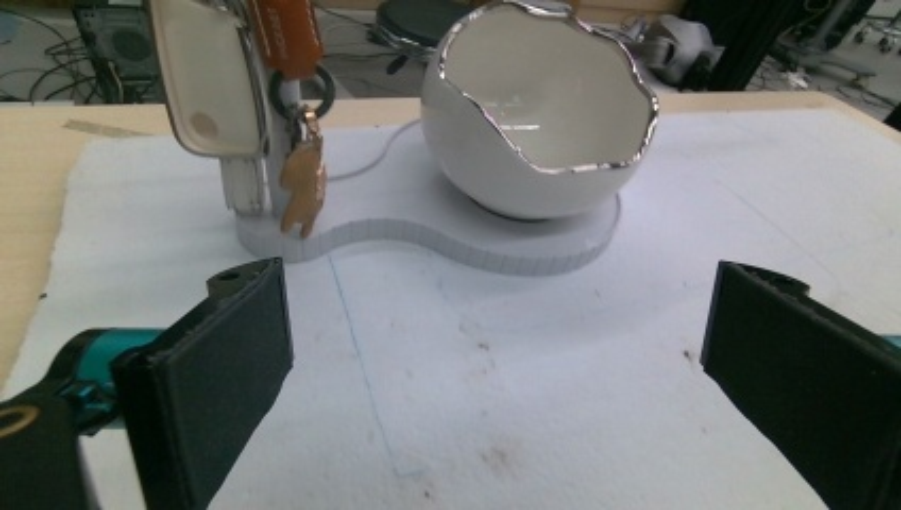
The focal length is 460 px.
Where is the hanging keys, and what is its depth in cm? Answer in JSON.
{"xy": [300, 185], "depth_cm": 22.2}
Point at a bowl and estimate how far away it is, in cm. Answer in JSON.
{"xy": [536, 117], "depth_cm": 31.8}
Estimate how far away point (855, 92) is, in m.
2.715
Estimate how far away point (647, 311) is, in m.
0.270
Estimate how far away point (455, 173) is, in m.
0.258
